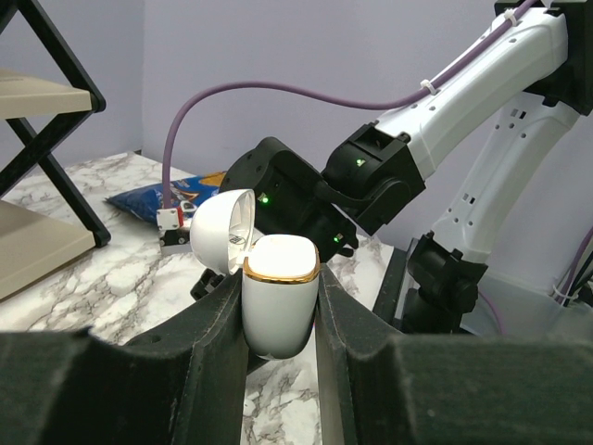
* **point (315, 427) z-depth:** 366 mm
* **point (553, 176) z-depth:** 646 mm
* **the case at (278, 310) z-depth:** 103 mm
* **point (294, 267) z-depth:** 107 mm
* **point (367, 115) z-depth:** 733 mm
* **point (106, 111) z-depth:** 842 mm
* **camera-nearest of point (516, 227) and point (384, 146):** Point (384, 146)
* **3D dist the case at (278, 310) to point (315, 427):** 320 mm
